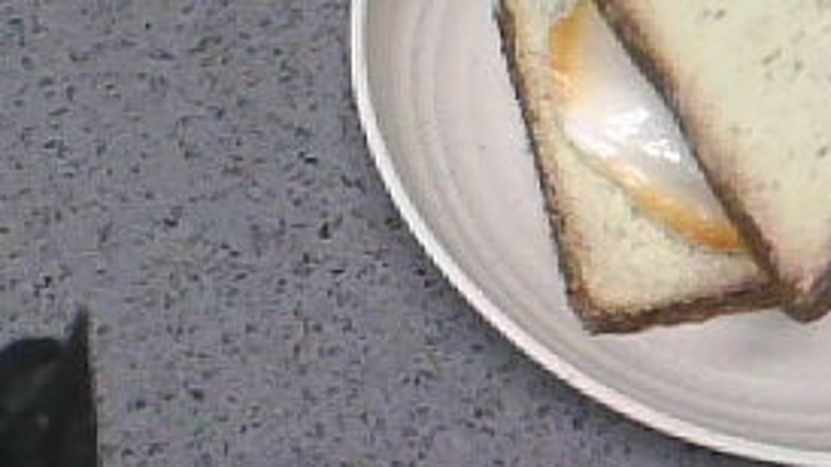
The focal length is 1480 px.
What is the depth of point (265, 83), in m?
0.342
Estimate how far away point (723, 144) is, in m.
0.289
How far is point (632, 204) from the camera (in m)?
0.313
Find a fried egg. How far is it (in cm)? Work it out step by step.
Location: (623, 128)
Endpoints: (551, 31), (707, 248)
Apparent span = sqrt((707 - 551)**2 + (248 - 31)**2) = 267 px
Physical span ~ 5.9 cm
Distance = focal length * physical span / apparent span = 1480 * 5.9 / 267 = 32.7 cm
